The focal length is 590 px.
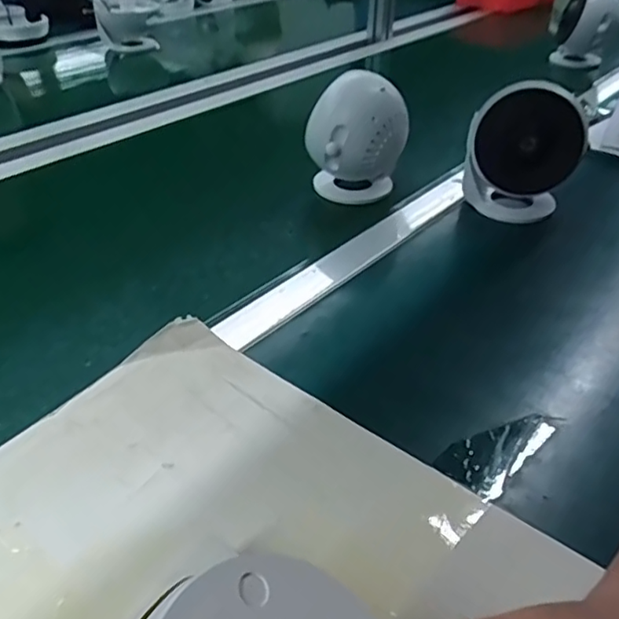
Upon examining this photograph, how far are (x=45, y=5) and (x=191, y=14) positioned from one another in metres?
0.34

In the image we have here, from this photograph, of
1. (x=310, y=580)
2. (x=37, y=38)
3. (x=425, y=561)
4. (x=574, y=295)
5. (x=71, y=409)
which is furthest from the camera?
(x=37, y=38)

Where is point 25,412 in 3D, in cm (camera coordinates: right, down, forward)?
(-20.7, 7.5, 42.9)

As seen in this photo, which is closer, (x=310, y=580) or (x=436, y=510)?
(x=310, y=580)

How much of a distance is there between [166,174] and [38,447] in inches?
51.49

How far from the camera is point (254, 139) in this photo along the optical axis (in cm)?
143.9

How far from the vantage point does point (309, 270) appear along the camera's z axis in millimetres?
556

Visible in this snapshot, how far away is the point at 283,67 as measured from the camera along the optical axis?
1.37 metres

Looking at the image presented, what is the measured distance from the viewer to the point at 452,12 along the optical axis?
1.64 meters

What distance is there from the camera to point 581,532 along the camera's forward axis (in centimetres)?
34.6

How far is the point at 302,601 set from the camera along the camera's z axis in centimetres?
19.5

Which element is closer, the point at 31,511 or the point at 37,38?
the point at 31,511

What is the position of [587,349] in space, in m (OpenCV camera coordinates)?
(0.225, 0.032, 0.476)

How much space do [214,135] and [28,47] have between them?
0.43 meters

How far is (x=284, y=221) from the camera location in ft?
5.17

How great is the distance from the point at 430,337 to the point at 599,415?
0.458 ft

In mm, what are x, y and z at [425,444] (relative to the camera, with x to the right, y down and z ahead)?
(79, 91, 400)

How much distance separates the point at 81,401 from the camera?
42.5 centimetres

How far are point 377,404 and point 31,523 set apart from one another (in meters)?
0.24

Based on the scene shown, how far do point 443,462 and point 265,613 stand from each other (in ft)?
0.75

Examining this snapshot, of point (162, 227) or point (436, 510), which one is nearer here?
point (436, 510)

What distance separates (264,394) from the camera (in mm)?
432

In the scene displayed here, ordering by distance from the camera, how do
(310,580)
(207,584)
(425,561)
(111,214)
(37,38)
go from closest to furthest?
(207,584), (310,580), (425,561), (37,38), (111,214)
